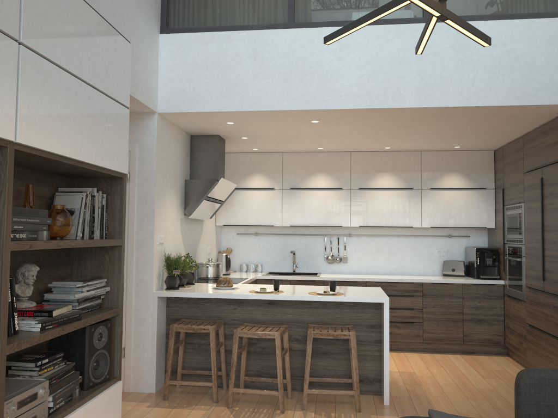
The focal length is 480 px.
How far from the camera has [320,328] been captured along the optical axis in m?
3.92

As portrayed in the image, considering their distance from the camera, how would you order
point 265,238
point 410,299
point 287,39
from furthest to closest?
point 265,238
point 410,299
point 287,39

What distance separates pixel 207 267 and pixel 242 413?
1875 mm

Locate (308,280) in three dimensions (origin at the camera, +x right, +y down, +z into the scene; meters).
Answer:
(0.35, 0.86, 5.77)

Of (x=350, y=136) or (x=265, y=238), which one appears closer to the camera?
(x=350, y=136)

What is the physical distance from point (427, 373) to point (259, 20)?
3.68 meters

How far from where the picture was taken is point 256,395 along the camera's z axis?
4.04m

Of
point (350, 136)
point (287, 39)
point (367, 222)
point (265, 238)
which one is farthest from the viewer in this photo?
point (265, 238)

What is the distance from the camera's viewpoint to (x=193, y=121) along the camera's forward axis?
14.8ft

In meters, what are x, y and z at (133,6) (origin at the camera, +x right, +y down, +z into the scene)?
(-1.12, -1.55, 3.71)

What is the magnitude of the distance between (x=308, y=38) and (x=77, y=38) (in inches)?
89.2

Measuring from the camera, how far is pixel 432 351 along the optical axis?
221 inches

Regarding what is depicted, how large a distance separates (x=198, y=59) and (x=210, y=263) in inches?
84.8

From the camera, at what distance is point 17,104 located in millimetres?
1861

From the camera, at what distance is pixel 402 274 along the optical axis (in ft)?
20.4

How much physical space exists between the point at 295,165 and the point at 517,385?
4023mm

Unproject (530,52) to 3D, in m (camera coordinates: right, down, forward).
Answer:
(2.01, -1.25, 3.86)

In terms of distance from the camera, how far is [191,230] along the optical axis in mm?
5211

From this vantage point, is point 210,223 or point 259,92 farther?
point 210,223

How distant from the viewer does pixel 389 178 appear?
5990 millimetres

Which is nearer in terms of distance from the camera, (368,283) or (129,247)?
(129,247)

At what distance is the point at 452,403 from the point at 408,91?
2562 mm

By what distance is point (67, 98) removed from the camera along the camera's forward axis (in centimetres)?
220
